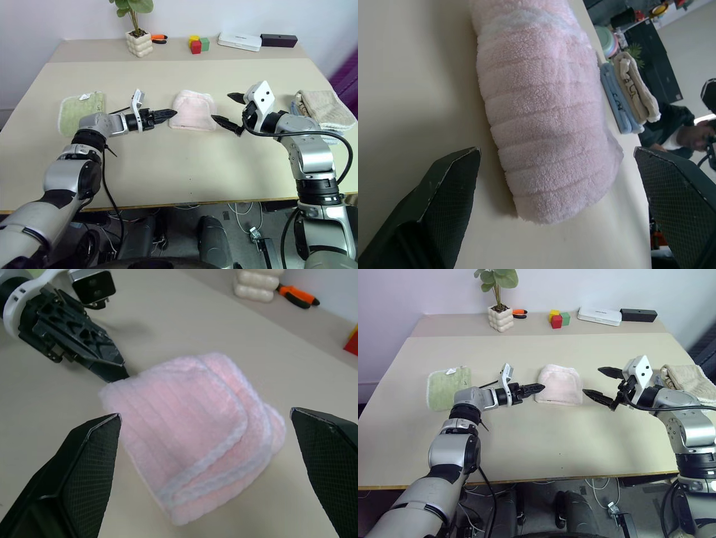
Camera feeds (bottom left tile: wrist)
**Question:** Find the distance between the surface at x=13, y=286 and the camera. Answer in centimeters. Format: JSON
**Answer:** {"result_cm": 22.0}

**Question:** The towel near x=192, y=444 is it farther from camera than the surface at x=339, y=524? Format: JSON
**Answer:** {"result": true}

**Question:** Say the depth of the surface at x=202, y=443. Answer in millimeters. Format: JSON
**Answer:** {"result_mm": 200}

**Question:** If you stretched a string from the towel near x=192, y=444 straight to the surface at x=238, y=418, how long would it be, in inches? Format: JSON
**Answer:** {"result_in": 1.8}

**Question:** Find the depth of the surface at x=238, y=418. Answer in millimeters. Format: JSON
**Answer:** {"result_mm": 210}

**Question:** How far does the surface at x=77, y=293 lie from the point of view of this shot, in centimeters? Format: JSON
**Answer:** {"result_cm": 22.9}

